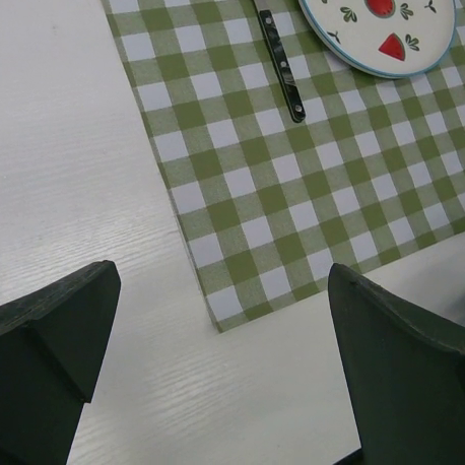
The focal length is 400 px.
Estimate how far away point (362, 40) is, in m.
0.424
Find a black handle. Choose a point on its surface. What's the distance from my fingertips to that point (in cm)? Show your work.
Where the fingertips would meet: pixel (221, 268), depth ≈ 15.0 cm
Black handle: pixel (275, 48), depth ≈ 38.7 cm
Ahead = object depth - fingertip depth = 38.7 - 15.0 = 23.7 cm
Right of the fingertips ≈ 4.5 cm
Down from the fingertips ≈ -18.9 cm
Total distance = √(ahead² + right² + down²) = √(23.7² + 4.5² + (-18.9)²) = 30.6 cm
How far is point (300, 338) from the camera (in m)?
0.352
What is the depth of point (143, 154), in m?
0.340
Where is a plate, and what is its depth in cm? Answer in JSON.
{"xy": [388, 25], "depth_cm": 43.9}
